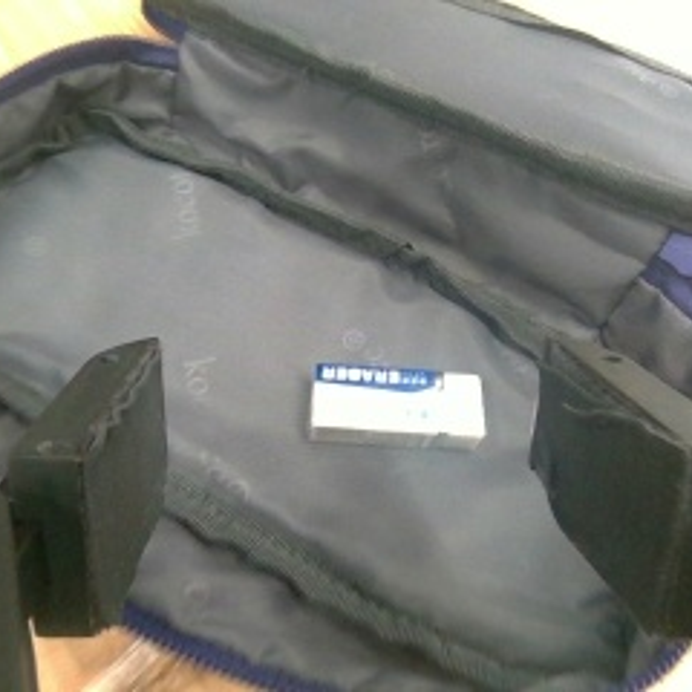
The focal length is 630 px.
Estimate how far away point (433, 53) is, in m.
0.191
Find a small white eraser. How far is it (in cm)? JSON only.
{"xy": [396, 405], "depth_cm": 15.7}
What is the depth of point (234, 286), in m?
0.182
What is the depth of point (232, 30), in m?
0.189
